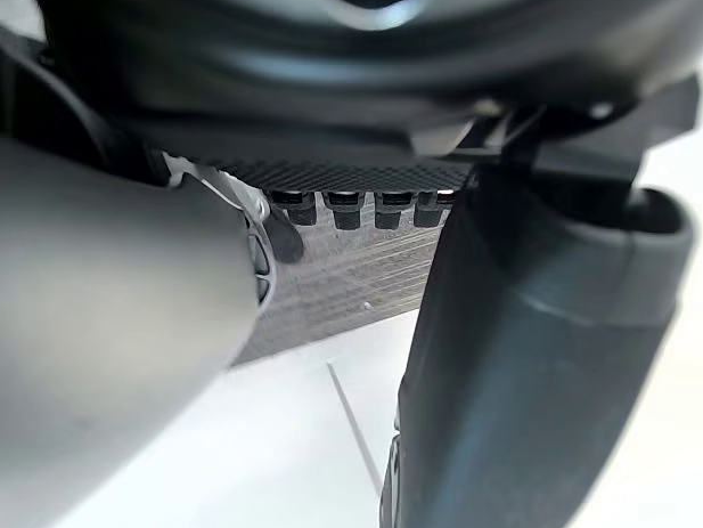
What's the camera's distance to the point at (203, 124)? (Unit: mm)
57 millimetres.

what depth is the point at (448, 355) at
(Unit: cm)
6 centimetres.

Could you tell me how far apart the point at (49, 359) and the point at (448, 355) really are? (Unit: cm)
8 centimetres.

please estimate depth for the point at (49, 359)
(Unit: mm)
70 millimetres.

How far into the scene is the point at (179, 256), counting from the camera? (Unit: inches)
4 inches.

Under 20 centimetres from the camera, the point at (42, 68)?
Yep.

